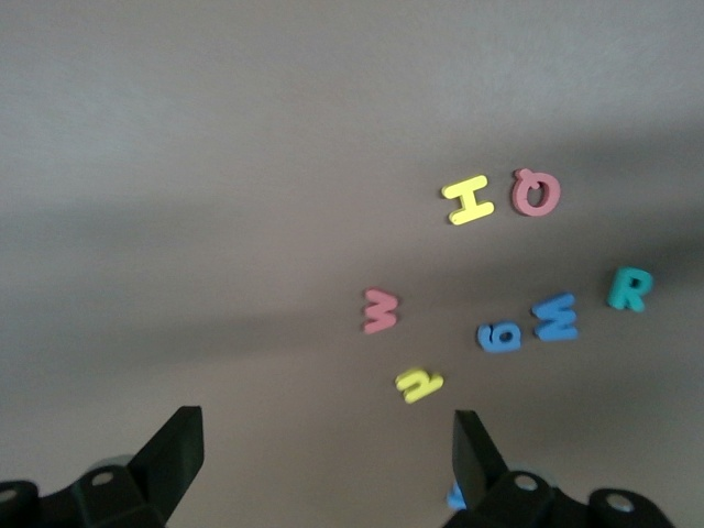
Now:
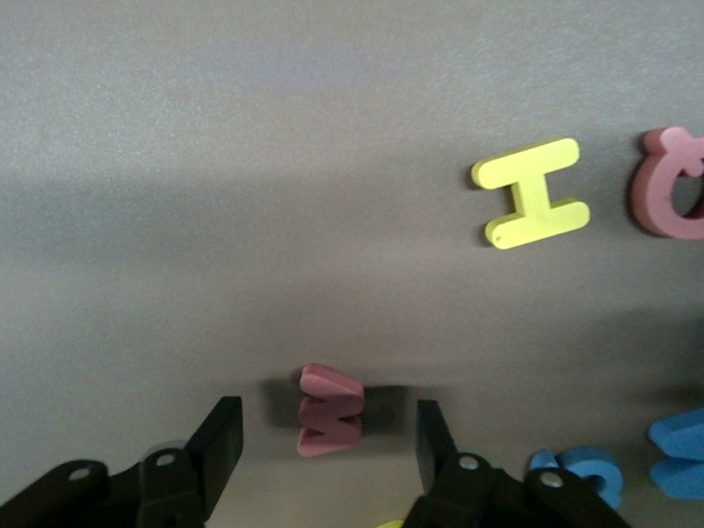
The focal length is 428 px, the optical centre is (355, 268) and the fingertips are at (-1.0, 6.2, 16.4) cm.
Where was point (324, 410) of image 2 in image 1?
[377, 308]
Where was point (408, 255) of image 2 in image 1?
[415, 230]
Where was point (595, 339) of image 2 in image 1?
[502, 265]
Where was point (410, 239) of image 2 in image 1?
[415, 222]
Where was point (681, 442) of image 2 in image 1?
[545, 311]
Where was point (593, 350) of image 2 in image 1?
[502, 271]
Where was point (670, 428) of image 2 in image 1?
[540, 305]
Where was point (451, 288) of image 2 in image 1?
[435, 245]
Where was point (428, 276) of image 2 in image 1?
[424, 240]
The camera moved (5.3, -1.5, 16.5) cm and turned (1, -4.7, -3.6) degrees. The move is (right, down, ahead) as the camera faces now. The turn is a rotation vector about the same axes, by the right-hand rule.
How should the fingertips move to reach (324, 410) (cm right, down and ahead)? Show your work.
Same point in image 1: (377, 308)
Lens distortion: small
Corrected for the turn = (377, 308) rotated by (-1, 4.7, 3.6) degrees = (410, 318)
Parallax in y = 318 - 410 = -92 px
Pixels from centre = 318 - 268 = 50 px
Depth = (focal length * move down - pixels from centre * move ahead) / parallax = (428 * (-1.5) - 50 * 16.5) / (-92) = (-642 - 825) / (-92) = -1467 / (-92) = 15.9 cm
Right of the camera = (x - centre x) * depth / focal length = (324 - 355) * 15.9 / 428 = -1.2 cm
Down from the camera = (y - centre y) * depth / focal length = (410 - 268) * 15.9 / 428 = 5.3 cm
Offset = (right, down, depth) - fingertips = (-1.2, 5.3, 15.9) - (-1.0, 6.2, 16.4) = (-0.2, -0.9, -0.5) cm
Between the fingers? yes
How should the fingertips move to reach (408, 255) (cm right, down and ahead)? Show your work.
Same point in image 1: (415, 230)
Lens distortion: small
Corrected for the turn = (415, 230) rotated by (-1, 4.7, 3.6) degrees = (453, 242)
Parallax in x = 453 - 408 = 45 px
Pixels from centre = 453 - 355 = 98 px
Depth = (focal length * move right - pixels from centre * move ahead) / parallax = (428 * 5.3 - 98 * 16.5) / 45 = (2268.4 - 1617) / 45 = 651.4 / 45 = 14.5 cm
Right of the camera = (x - centre x) * depth / focal length = (408 - 355) * 14.5 / 428 = 1.8 cm
Down from the camera = (y - centre y) * depth / focal length = (255 - 268) * 14.5 / 428 = -0.4 cm
Offset = (right, down, depth) - fingertips = (1.8, -0.4, 14.5) - (-1.0, 6.2, 16.4) = (2.8, -6.6, -1.9) cm
Between the fingers? no
